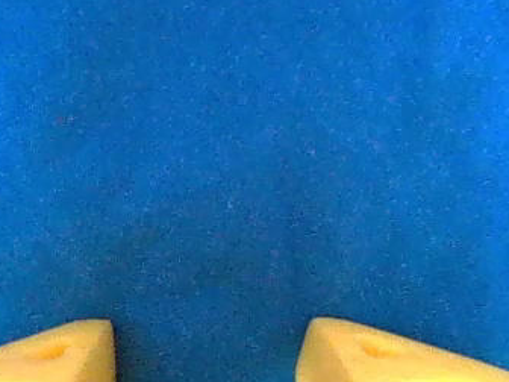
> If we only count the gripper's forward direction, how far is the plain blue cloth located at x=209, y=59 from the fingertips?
1.3cm
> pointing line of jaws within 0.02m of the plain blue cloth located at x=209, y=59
no
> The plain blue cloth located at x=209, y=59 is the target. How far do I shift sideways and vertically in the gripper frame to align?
left by 0.1cm, then up by 4.3cm
